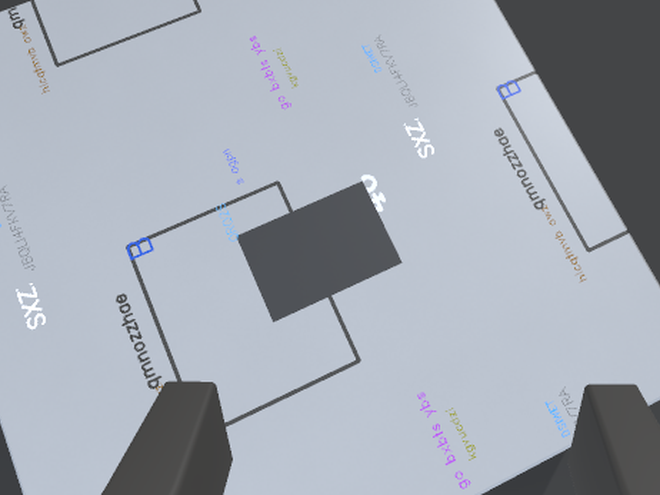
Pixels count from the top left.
If the gripper were to line up with the box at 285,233, would it shift left or right?
1) right
2) left
2
Check whether the end effector's approach axis comes within 0.03 m of the point at 165,26.
1) No
2) Yes
1
How far does the arm still need to advance before the fingertips are even with the point at 656,306?
1) 0.028 m
2) 0.008 m
3) 0.015 m
4) 0.052 m
4
Which side of the fingers is the point at 62,328 on, and how far over?
1) right by 0.080 m
2) left by 0.080 m
2
Please report the distance between the lens and the box.
1) 0.239 m
2) 0.156 m
3) 0.101 m
4) 0.066 m
2
Side of the point at 656,306 with respect to the end effector: left or right?
1) left
2) right
2
